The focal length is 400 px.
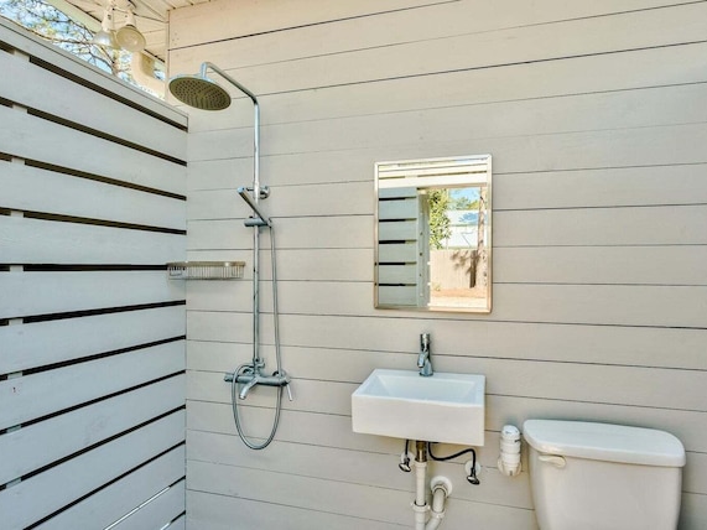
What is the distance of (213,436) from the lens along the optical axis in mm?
1851

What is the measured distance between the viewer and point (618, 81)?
1378 millimetres

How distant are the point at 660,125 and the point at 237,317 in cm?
179

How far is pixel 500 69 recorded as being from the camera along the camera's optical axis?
1.49 meters

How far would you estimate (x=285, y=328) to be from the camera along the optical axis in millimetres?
1739

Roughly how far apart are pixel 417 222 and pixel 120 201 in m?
1.16

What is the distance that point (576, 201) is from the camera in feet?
4.62

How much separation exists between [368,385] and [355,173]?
84cm

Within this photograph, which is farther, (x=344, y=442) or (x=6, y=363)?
(x=344, y=442)

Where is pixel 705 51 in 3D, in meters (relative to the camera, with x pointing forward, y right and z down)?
(1.30, 1.18, -0.72)

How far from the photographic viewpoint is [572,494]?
1225 mm

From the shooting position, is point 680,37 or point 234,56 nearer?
point 680,37

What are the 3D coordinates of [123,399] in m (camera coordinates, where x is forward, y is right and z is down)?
(1.58, -0.88, 0.52)

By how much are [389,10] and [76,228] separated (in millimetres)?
1434

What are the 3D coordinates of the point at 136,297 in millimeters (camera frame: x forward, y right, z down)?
(1644, -866, 132)

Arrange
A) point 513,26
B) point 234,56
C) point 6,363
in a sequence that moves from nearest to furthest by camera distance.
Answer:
point 6,363, point 513,26, point 234,56

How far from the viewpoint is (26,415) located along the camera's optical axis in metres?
1.26

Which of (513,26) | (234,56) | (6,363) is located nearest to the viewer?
(6,363)

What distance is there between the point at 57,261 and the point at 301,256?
0.83 meters

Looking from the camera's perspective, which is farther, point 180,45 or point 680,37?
point 180,45

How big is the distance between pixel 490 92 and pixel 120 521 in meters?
2.16

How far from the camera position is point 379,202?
1622 mm

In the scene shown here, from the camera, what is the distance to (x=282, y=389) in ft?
5.69
